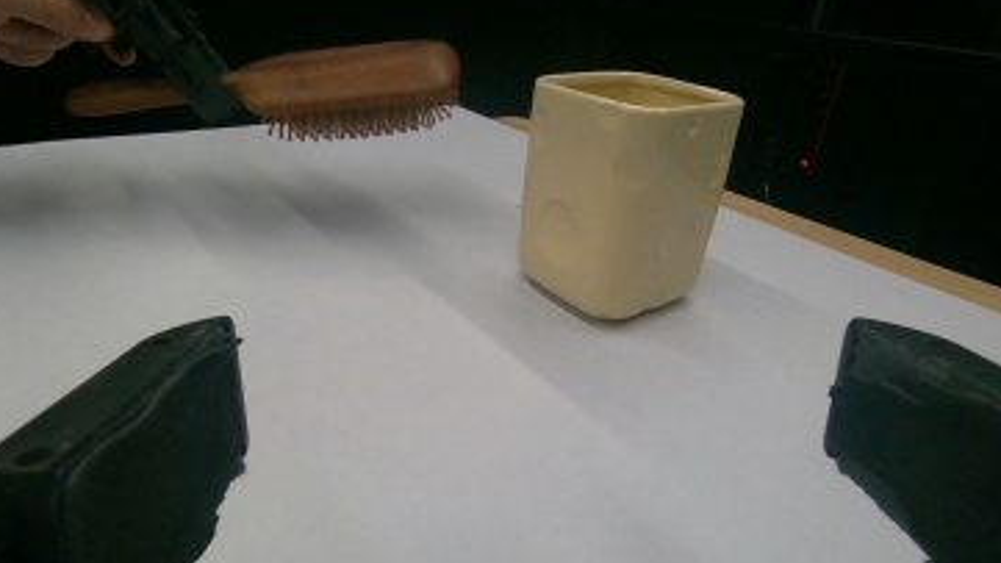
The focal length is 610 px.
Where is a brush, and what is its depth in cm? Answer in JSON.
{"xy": [350, 92], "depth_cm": 35.4}
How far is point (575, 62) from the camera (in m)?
1.45
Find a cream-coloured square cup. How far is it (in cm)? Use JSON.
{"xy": [630, 134], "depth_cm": 25.6}
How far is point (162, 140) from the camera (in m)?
0.53
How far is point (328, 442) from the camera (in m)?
0.23
